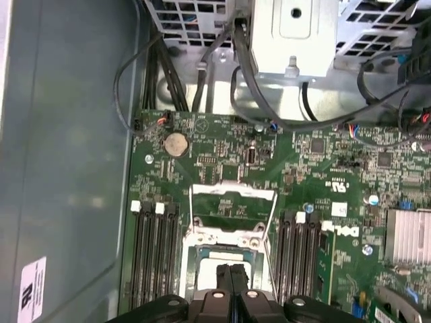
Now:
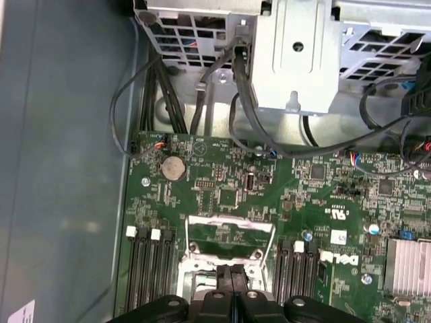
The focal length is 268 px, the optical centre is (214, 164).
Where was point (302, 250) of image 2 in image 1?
[303, 221]
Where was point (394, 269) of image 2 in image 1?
[394, 239]
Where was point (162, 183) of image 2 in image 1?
[165, 160]
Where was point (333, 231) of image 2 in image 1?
[333, 203]
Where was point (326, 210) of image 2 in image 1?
[326, 184]
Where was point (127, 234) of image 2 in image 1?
[132, 209]
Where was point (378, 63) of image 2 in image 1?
[374, 36]
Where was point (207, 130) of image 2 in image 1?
[208, 109]
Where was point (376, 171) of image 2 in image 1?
[374, 144]
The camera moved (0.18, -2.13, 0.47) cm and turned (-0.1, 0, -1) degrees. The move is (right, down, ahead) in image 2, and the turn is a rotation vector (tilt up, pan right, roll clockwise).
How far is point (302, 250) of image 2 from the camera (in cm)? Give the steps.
Match in image 1: (303, 221)
Lens distortion: small
Corrected for the turn = (303, 221) rotated by (0.1, 0, 1) degrees = (302, 222)
Disparity in y = 222 - 250 = -28 px
Pixels from centre = 222 - 164 = 58 px
Depth = (focal length × move down - pixels from centre × move ahead) / disparity = (268 × (-2.13) - 58 × 0.47) / (-28) = (-570.84 - 27.26) / (-28) = -598.1 / (-28) = 21.4 cm
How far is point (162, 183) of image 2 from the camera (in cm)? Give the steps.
Match in image 1: (165, 160)
Lens distortion: small
Corrected for the turn = (165, 160) rotated by (0.1, 0, 1) degrees = (165, 159)
Disparity in y = 159 - 183 = -24 px
Pixels from centre = 159 - 164 = -5 px
Depth = (focal length × move down - pixels from centre × move ahead) / disparity = (268 × (-2.13) - (-5) × 0.47) / (-24) = (-570.84 - (-2.35)) / (-24) = -568.49 / (-24) = 23.7 cm
